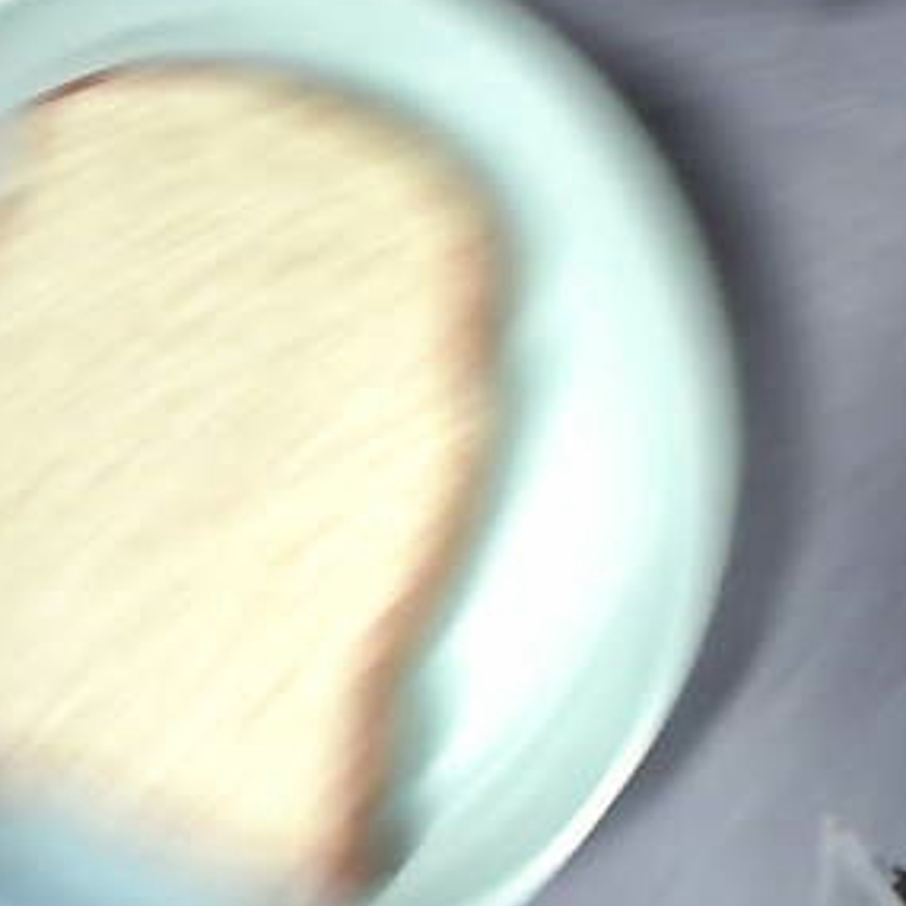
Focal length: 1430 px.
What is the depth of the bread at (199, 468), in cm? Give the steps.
Real span ≈ 14.0 cm
Opposite edges: (85, 798), (330, 92)
Apparent span = √((330 - 85)² + (798 - 92)²) = 747 px
Distance from the camera = focal length · real span / apparent span = 1430 · 14.0 / 747 = 26.8 cm
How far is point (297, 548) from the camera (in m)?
0.259
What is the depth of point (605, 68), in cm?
26.2
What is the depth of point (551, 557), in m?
0.262
